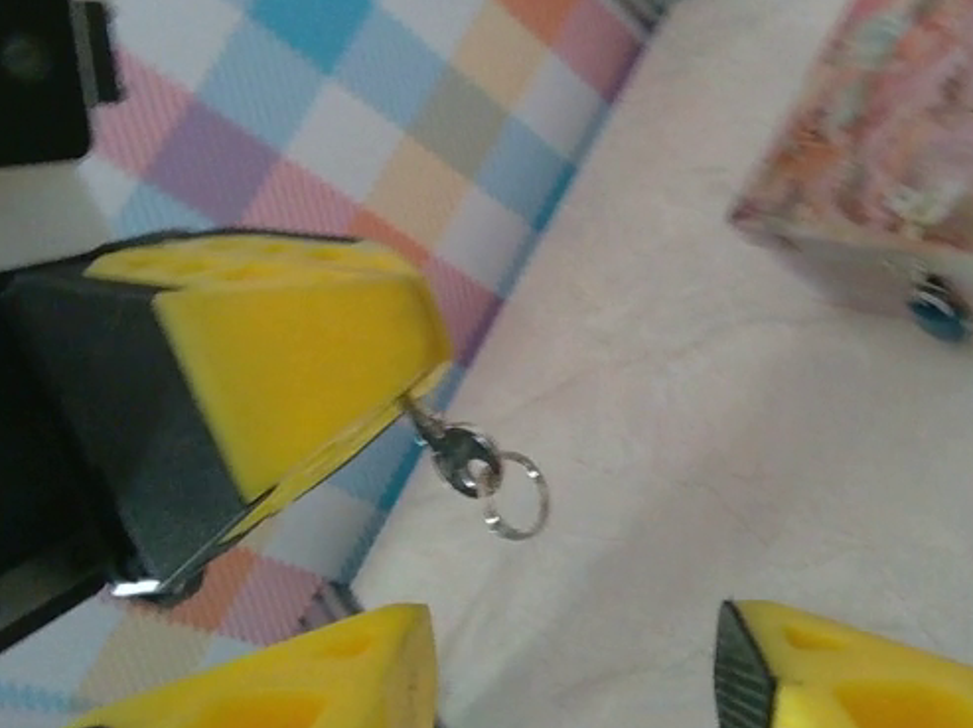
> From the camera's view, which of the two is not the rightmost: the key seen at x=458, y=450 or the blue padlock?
The key
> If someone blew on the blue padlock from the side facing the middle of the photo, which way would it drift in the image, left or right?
Right
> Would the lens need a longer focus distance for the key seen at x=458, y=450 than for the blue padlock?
No
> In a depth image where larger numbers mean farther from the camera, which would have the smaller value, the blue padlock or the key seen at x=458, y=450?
The key
